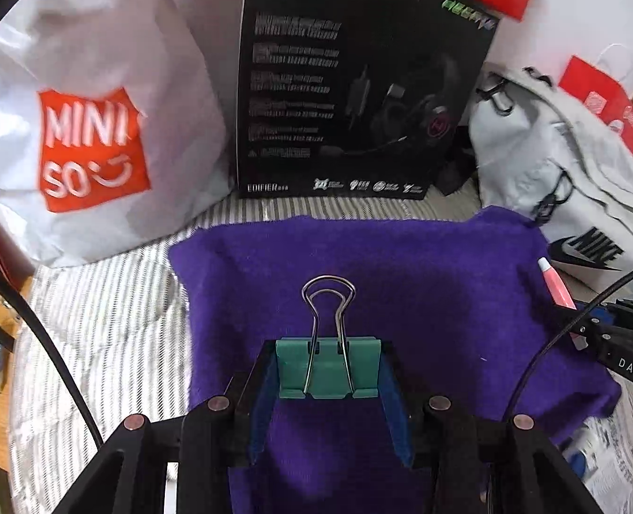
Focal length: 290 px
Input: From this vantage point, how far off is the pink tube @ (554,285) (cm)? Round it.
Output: 18 cm
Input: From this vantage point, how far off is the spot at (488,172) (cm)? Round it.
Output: 30 cm
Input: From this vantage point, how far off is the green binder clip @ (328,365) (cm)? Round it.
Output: 11 cm
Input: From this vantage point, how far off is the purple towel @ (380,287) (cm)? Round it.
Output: 22 cm
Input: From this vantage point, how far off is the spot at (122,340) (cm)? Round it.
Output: 17 cm
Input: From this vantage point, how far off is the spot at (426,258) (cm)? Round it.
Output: 24 cm
